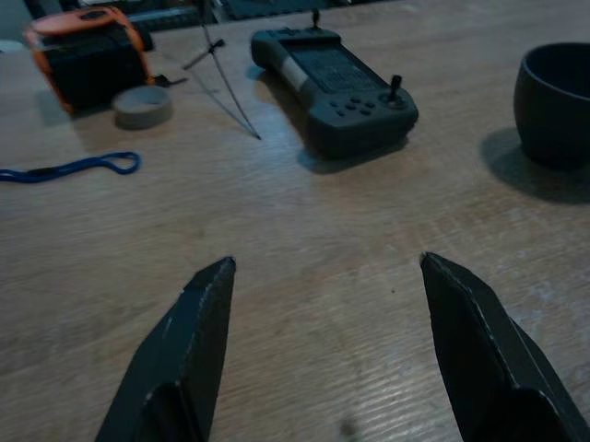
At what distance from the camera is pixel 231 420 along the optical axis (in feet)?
0.534

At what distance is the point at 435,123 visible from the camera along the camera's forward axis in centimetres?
32.5

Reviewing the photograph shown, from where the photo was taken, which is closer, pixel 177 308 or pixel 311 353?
pixel 177 308

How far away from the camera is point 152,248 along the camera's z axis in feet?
0.752

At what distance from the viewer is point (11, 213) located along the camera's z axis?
0.811ft

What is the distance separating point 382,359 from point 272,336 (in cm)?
5.5

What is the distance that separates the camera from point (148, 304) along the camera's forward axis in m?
0.204

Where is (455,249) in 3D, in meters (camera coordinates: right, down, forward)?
(0.096, 0.017, 0.227)

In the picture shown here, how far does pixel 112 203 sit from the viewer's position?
257 millimetres

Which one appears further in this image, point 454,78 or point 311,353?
point 454,78

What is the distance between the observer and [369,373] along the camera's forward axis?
17.6 cm

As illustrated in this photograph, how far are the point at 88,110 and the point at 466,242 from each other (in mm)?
344

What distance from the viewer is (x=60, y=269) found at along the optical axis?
0.218 m

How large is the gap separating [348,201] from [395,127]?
7.5cm

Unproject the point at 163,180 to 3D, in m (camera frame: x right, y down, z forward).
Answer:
(-0.099, -0.029, 0.274)

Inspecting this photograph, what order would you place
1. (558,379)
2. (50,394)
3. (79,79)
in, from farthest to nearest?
(79,79)
(50,394)
(558,379)

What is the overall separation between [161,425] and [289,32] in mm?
388

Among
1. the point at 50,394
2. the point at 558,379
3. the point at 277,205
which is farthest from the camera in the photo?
the point at 277,205

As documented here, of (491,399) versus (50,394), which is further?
(50,394)

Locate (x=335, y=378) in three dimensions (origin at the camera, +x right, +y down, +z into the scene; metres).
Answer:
(0.017, 0.073, 0.173)

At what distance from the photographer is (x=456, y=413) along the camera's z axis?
0.083 meters

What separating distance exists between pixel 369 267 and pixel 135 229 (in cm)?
14.9

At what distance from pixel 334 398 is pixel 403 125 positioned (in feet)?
0.674
